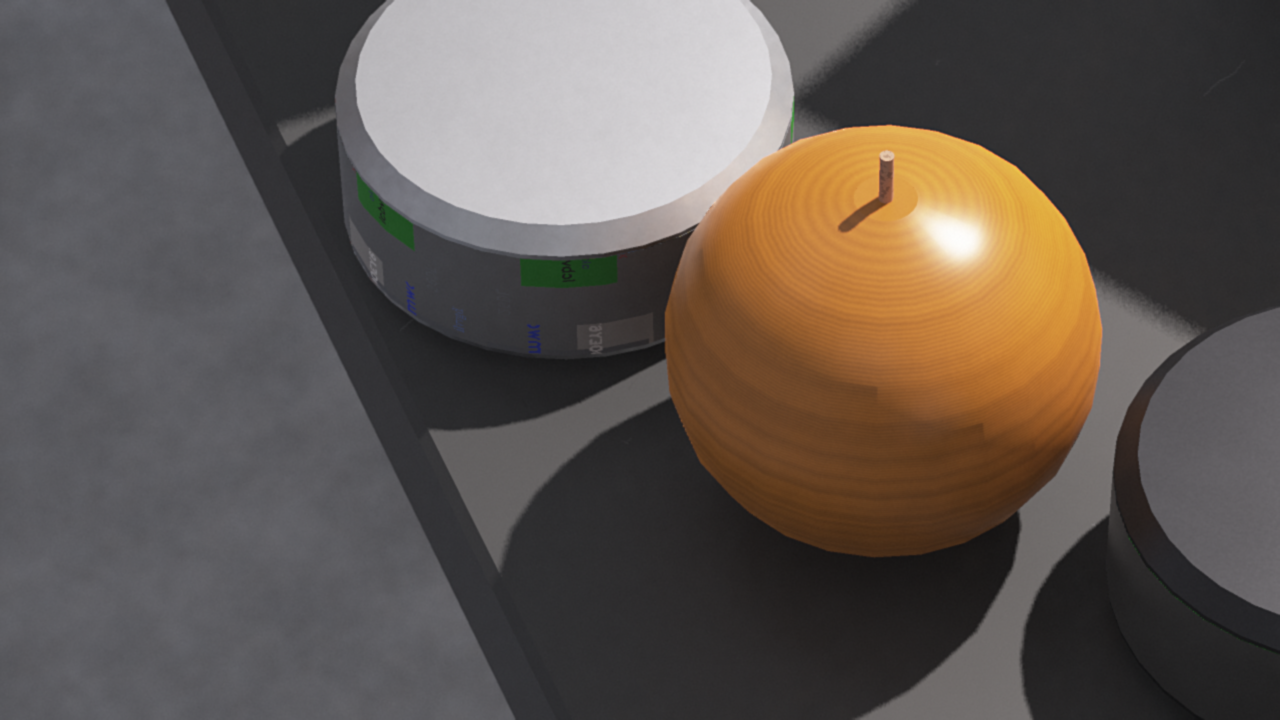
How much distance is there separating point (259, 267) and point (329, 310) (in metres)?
1.268

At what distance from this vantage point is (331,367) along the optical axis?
7.326 feet

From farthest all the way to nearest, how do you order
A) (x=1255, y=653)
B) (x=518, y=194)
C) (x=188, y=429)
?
(x=188, y=429) > (x=518, y=194) > (x=1255, y=653)

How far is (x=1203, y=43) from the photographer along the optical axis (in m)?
1.030

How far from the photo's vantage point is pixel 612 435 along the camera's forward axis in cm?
96.2

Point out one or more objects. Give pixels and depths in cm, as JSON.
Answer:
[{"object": "can", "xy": [549, 158], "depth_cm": 96.2}]

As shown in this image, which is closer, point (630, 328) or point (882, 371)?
point (882, 371)

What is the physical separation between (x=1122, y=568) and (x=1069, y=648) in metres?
0.022

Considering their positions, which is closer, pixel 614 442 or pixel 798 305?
pixel 798 305

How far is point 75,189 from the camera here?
2.309 metres

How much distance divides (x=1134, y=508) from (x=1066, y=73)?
0.146m

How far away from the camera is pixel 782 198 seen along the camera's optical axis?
35.74 inches

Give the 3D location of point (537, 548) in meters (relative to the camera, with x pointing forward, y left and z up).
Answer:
(0.944, 0.018, -0.034)

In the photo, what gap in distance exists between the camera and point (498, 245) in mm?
951

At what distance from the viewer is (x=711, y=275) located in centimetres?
90.8

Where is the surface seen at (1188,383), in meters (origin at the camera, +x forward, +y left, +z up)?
(0.921, -0.096, -0.004)

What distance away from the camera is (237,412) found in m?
2.216

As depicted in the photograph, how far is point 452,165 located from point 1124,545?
145 millimetres
